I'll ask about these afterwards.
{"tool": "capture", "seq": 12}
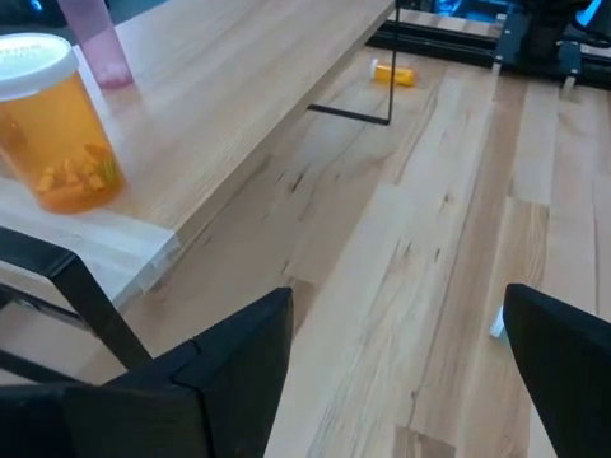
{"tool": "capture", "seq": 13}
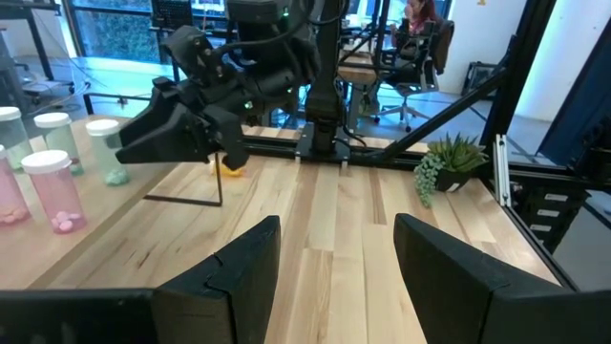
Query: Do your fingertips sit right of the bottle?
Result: yes
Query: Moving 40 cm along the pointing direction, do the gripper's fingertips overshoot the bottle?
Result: yes
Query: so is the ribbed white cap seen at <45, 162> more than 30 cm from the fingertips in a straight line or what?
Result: no
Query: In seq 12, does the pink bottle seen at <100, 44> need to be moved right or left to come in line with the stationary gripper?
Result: right
